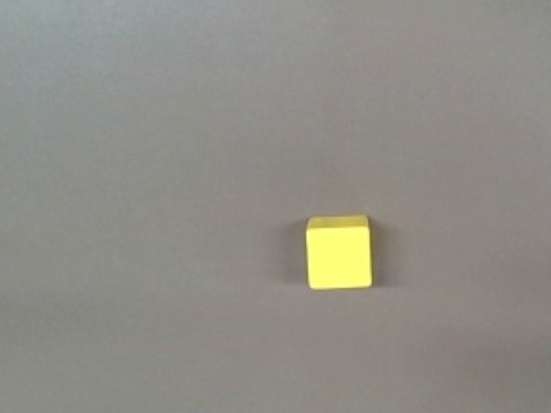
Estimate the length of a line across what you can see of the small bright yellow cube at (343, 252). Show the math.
Physical size: about 4.9 cm
Edge pixels: (307, 252), (370, 252)
Size in pixels = 370 - 307 = 63 px
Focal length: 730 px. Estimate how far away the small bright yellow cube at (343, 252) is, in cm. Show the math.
Distance = focal length * physical size / size in pixels = 730 * 4.9 / 63 = 56.8 cm
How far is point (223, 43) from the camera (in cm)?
59.0
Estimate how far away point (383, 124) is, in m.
0.60
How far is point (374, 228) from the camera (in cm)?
62.0
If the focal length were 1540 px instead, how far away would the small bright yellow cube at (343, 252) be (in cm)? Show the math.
Distance = focal length * physical size / size in pixels = 1540 * 4.9 / 63 = 119.8 cm
